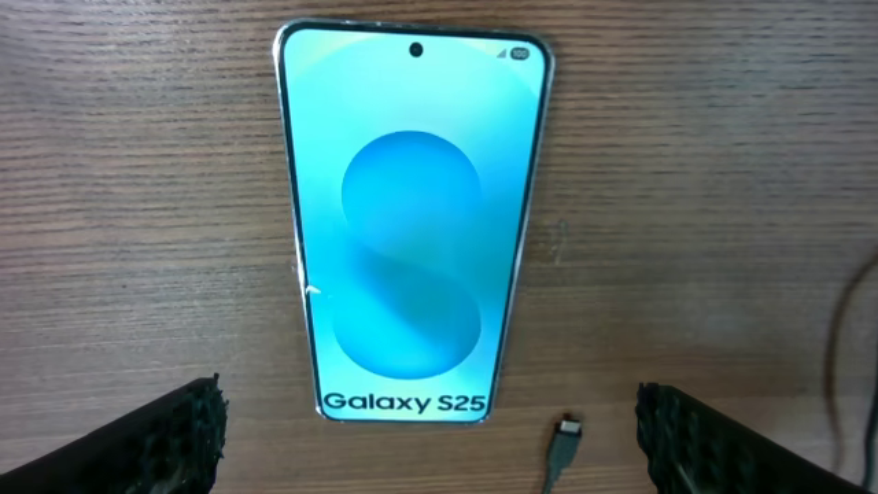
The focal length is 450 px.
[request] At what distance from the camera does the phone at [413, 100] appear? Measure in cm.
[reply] 11.9
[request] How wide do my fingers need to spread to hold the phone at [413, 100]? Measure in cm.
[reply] 7.1
